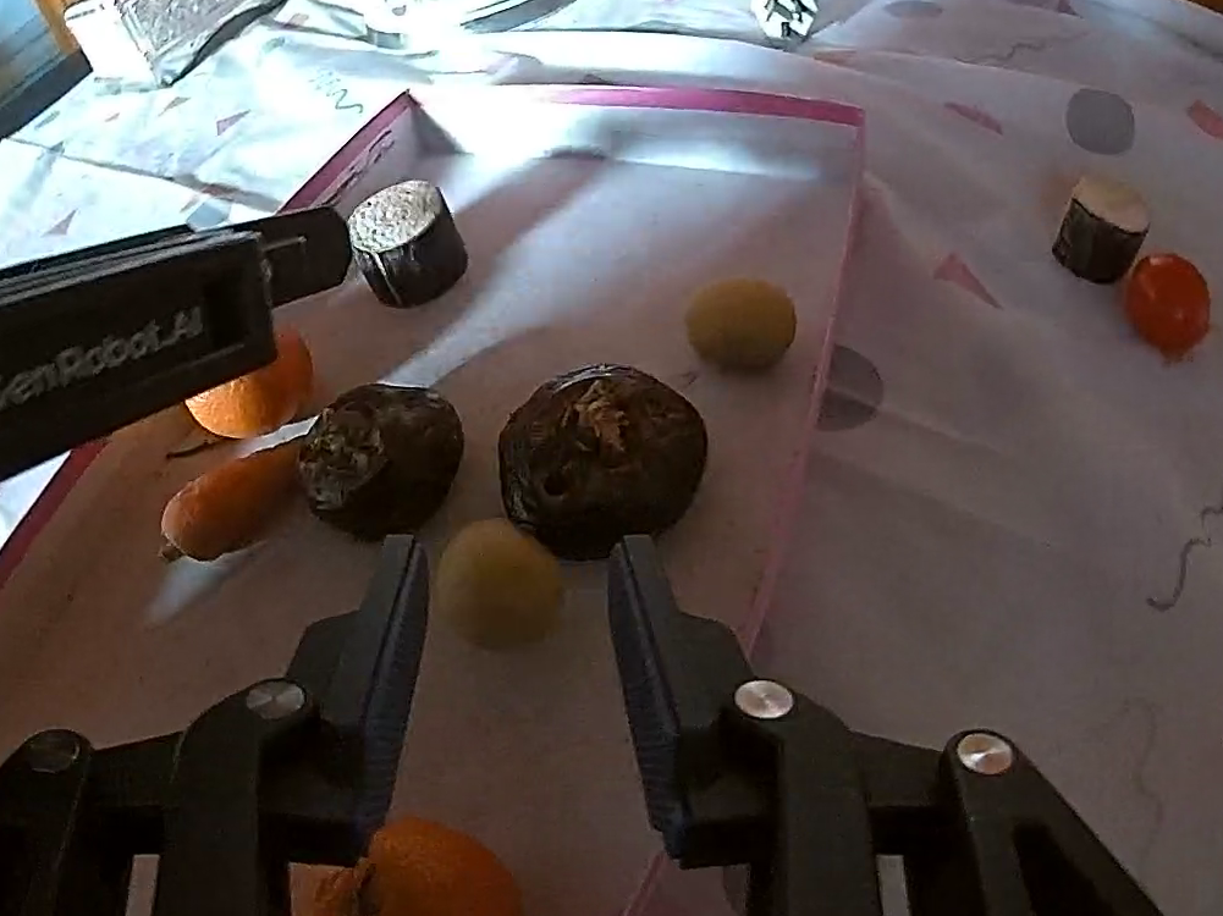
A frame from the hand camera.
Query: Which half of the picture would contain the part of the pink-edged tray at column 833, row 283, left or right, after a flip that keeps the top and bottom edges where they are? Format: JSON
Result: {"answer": "left"}
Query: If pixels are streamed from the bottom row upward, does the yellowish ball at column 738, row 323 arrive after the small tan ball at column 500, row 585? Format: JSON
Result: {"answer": "yes"}
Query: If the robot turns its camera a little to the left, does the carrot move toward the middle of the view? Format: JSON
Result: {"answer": "yes"}
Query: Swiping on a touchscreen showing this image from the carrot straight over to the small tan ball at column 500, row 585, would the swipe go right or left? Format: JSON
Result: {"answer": "right"}
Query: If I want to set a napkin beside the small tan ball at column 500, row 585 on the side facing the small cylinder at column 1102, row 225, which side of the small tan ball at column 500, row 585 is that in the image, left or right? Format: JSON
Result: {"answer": "right"}
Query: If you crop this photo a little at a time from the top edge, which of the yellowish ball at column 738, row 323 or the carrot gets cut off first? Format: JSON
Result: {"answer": "the yellowish ball"}
